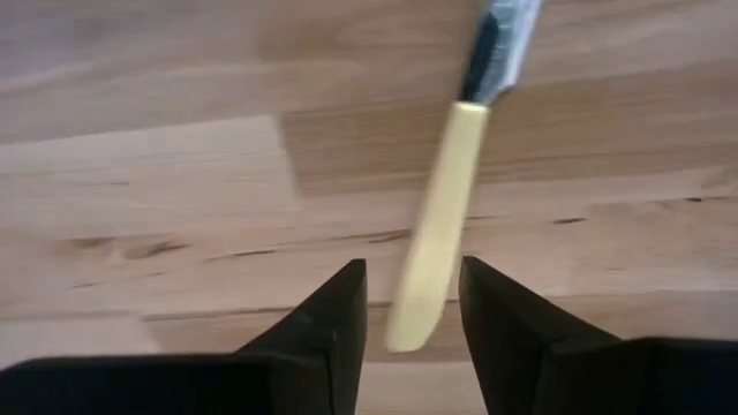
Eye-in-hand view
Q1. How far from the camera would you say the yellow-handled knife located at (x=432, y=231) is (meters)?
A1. Around 0.136 m.

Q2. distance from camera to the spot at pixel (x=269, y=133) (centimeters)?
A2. Around 12.6 cm.

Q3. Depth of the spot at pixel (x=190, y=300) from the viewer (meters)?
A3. Around 0.177 m.

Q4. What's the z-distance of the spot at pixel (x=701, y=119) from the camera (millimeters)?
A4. Around 111 mm.

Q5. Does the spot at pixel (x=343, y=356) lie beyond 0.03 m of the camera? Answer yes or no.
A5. Yes.

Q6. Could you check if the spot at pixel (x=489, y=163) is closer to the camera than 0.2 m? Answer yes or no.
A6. Yes.

